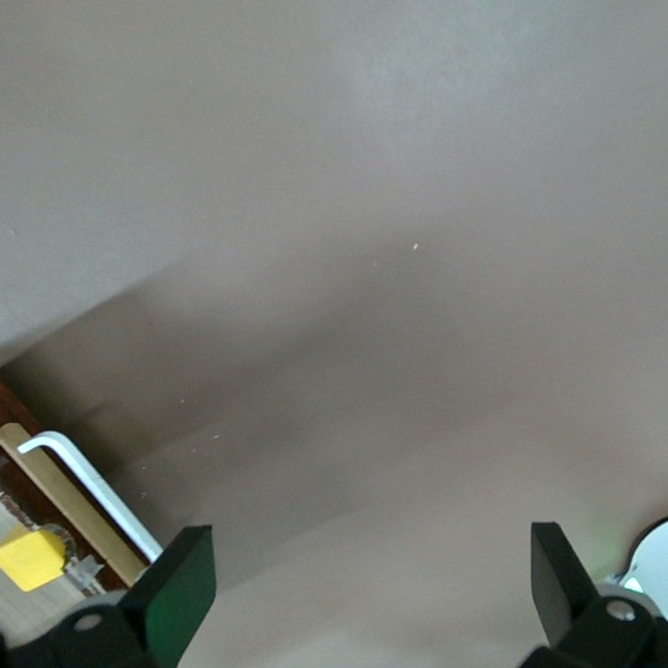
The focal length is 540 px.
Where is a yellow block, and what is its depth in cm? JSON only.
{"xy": [29, 557], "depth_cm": 45.5}
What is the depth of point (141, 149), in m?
0.51
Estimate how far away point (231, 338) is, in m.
0.57
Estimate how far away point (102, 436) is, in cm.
60.4
